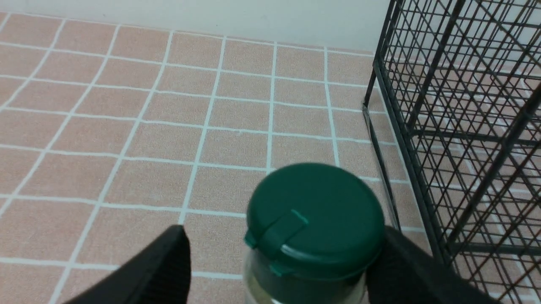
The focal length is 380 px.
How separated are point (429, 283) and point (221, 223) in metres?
0.149

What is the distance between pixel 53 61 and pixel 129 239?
19.3 cm

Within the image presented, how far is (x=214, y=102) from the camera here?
0.301m

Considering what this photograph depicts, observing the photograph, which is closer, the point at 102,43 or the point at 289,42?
the point at 102,43

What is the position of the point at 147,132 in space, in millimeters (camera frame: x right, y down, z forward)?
(-87, -17, 266)

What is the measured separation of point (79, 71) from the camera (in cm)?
30.6

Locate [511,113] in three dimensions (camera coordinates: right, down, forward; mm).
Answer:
(217, -39, 348)

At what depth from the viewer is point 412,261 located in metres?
0.091

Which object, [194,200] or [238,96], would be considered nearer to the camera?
[194,200]

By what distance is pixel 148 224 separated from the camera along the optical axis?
210 millimetres

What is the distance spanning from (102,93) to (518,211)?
0.306m

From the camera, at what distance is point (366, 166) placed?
27.0 centimetres

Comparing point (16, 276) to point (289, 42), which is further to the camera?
point (289, 42)

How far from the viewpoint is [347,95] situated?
13.23 inches

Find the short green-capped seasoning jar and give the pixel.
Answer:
[314,219]

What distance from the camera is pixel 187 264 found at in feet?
0.369

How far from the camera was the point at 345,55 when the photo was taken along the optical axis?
0.382 meters

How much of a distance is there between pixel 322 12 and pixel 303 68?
0.057 metres
